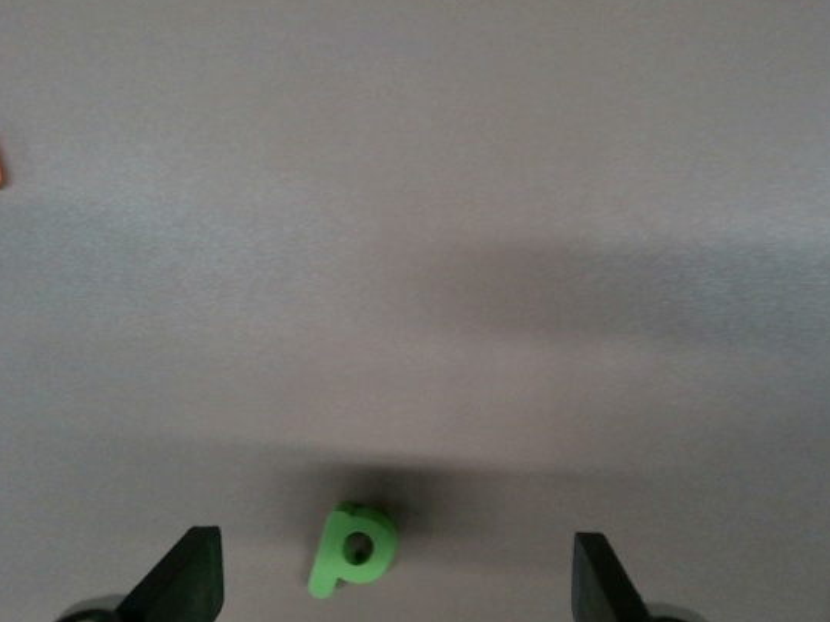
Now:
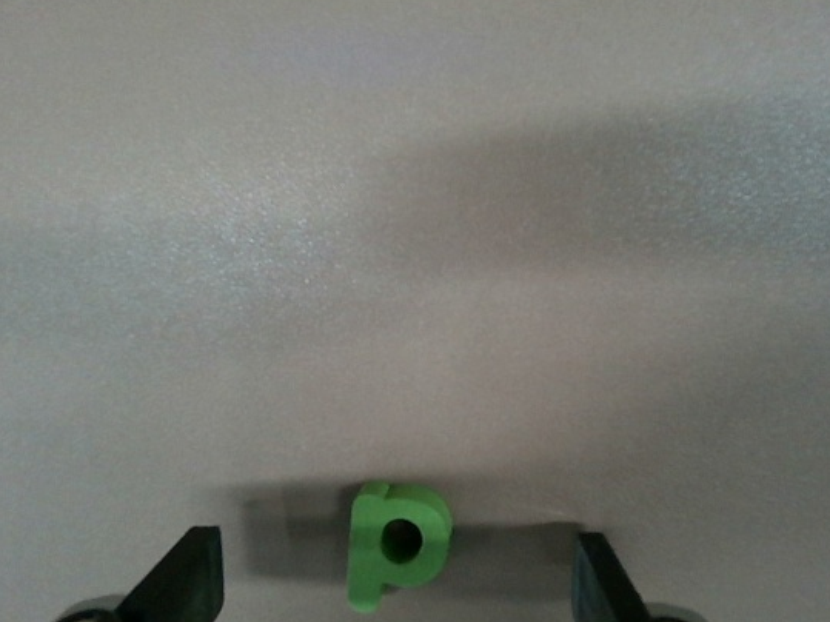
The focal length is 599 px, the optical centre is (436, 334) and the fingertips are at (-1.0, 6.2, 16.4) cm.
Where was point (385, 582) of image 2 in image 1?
[340, 577]
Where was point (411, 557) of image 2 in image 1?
[363, 561]
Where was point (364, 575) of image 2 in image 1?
[325, 569]
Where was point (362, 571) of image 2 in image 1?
[324, 567]
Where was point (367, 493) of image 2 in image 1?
[338, 510]
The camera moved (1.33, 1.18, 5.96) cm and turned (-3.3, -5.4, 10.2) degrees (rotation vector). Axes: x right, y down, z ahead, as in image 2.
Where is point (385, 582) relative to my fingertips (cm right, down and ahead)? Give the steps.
In image 1: (340, 577)
Lens distortion: small
Corrected for the turn = (340, 577) rotated by (3.3, 5.4, -10.2) degrees = (438, 544)
Parallax in x = 438 − 385 = 53 px
Pixels from centre = 438 − 436 = 2 px
Depth = (focal length × move right − pixels from centre × move ahead) / parallax = (599 × 1.33 − 2 × 5.96) / 53 = (796.67 − 11.92) / 53 = 784.75 / 53 = 14.8 cm
Right of the camera = (x − centre x) × depth / focal length = (385 − 436) × 14.8 / 599 = -1.3 cm
Down from the camera = (y − centre y) × depth / focal length = (582 − 334) × 14.8 / 599 = 6.1 cm
From the fingertips = (right, down, depth) − fingertips = (-1.3, 6.1, 14.8) − (-1.0, 6.2, 16.4) = (-0.3, -0.1, -1.6) cm
Between the fingers? yes
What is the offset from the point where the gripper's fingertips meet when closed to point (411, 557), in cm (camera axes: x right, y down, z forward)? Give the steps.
In image 1: (363, 561)
Lens distortion: small
Corrected for the turn = (363, 561) rotated by (3.3, 5.4, -10.2) degrees = (458, 526)
Parallax in x = 458 − 411 = 47 px
Pixels from centre = 458 − 436 = 22 px
Depth = (focal length × move right − pixels from centre × move ahead) / parallax = (599 × 1.33 − 22 × 5.96) / 47 = (796.67 − 131.12) / 47 = 665.55 / 47 = 14.2 cm
Right of the camera = (x − centre x) × depth / focal length = (411 − 436) × 14.2 / 599 = -0.6 cm
Down from the camera = (y − centre y) × depth / focal length = (557 − 334) × 14.2 / 599 = 5.3 cm
From the fingertips = (right, down, depth) − fingertips = (-0.6, 5.3, 14.2) − (-1.0, 6.2, 16.4) = (0.4, -0.9, -2.2) cm
Between the fingers? maybe
